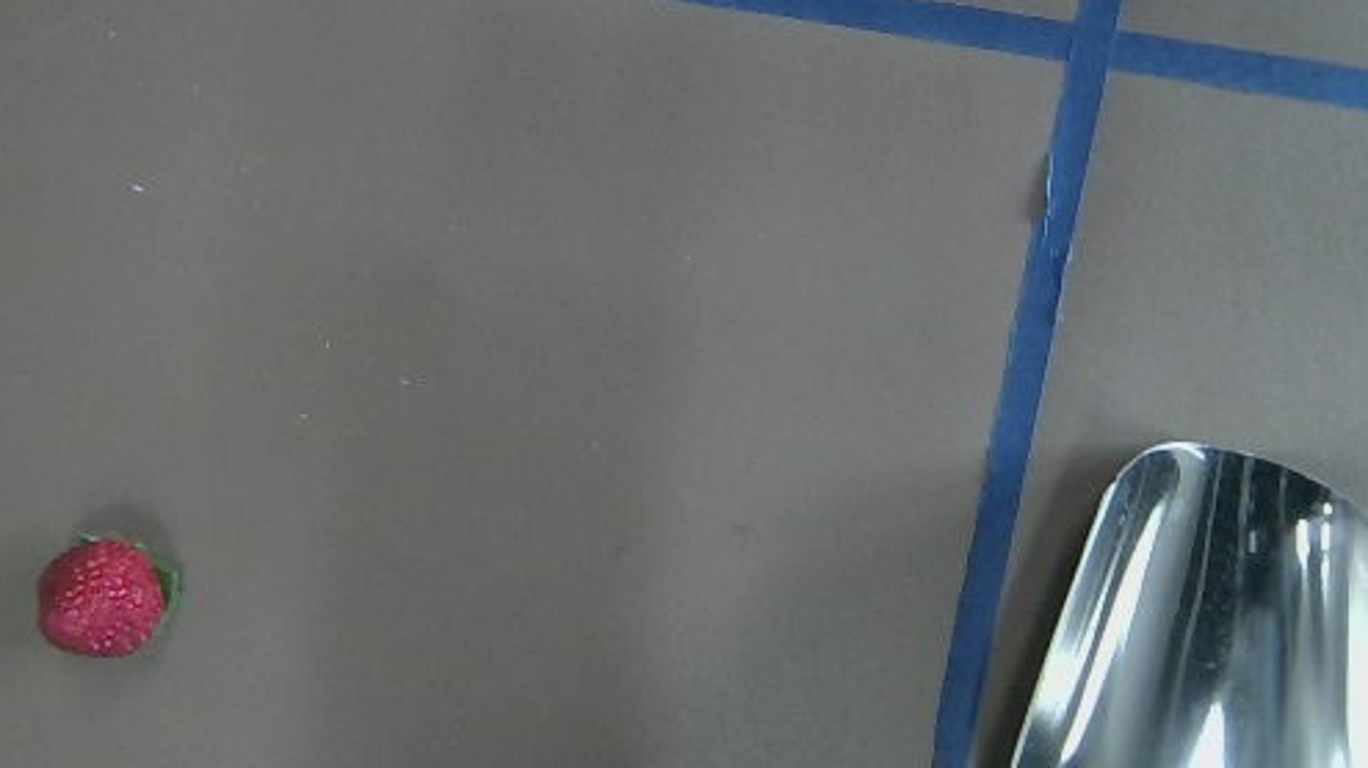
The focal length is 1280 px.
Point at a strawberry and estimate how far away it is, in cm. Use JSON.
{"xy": [106, 595], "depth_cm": 32.5}
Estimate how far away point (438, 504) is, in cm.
33.9
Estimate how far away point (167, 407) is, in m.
0.348
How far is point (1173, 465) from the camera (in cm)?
31.2
